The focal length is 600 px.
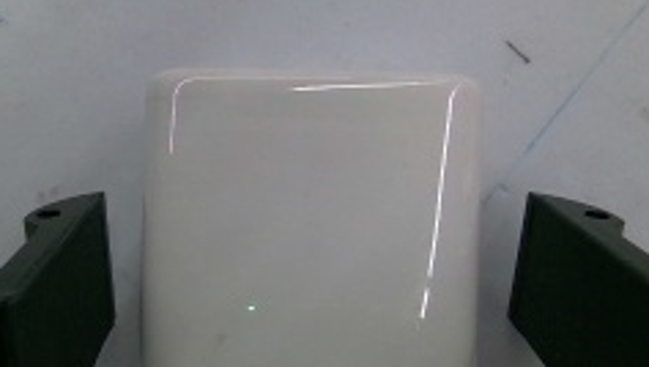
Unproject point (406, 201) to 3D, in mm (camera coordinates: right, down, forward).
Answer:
(11, 3, 82)

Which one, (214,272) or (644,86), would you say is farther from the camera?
(644,86)

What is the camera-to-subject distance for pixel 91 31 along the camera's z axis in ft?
0.344

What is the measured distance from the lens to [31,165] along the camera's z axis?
102 mm

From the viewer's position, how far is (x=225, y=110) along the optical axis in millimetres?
80

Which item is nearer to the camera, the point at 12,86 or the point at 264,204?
the point at 264,204

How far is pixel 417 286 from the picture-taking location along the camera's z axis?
8.1cm

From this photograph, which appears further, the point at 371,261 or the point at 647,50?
the point at 647,50

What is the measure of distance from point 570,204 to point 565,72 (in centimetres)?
3.0

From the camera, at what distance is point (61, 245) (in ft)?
0.238

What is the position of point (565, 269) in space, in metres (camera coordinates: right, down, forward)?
(0.032, 0.012, 0.084)

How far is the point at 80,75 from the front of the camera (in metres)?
0.104

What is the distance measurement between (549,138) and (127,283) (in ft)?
0.257

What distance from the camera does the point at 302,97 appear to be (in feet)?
0.265

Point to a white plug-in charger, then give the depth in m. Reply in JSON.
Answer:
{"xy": [310, 253], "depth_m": 0.080}

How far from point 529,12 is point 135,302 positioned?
0.283ft

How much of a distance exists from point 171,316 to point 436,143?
43 mm

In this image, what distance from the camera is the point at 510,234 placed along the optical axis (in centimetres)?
10.8
